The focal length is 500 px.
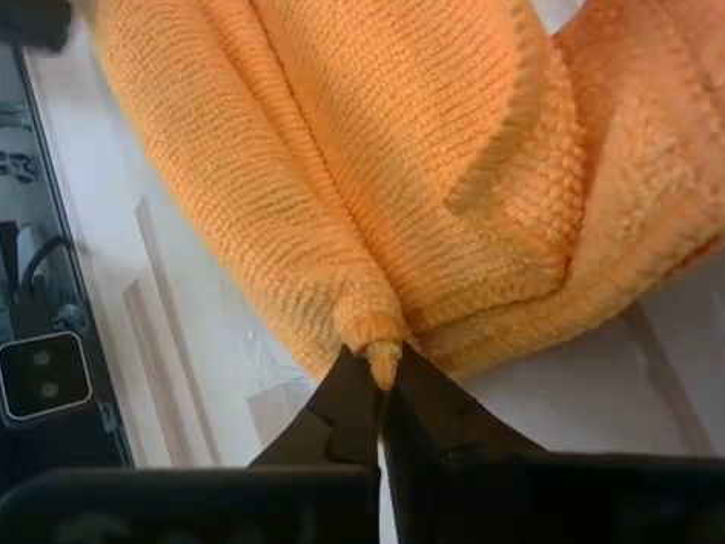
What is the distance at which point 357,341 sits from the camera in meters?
0.102

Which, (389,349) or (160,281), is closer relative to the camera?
(389,349)

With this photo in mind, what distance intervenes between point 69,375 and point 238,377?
6.06 inches

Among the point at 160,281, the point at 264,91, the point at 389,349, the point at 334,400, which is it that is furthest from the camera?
the point at 160,281

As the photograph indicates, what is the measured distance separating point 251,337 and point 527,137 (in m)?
0.117

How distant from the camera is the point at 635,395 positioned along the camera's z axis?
0.099 meters

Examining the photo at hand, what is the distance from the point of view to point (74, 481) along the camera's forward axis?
0.106 feet

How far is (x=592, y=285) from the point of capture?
0.303ft

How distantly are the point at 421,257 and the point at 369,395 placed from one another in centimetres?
4.2

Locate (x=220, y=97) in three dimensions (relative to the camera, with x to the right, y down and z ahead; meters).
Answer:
(-0.035, -0.043, 0.120)

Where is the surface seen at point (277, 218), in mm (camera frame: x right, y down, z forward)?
(-20, -12, 114)

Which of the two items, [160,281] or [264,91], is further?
[160,281]

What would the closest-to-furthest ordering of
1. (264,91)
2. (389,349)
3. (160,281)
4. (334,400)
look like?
1. (334,400)
2. (389,349)
3. (264,91)
4. (160,281)

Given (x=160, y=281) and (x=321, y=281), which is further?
(x=160, y=281)

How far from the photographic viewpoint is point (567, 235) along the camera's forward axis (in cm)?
9.4

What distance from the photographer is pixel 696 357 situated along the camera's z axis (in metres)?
0.092

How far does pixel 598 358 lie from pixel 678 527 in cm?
7.0

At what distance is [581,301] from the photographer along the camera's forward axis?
0.310ft

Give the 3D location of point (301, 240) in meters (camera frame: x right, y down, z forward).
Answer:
(-0.014, -0.007, 0.113)

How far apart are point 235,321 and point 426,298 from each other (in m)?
0.091

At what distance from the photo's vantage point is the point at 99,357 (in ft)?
0.918

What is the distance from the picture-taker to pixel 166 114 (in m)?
0.119

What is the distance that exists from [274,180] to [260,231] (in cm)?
1.3
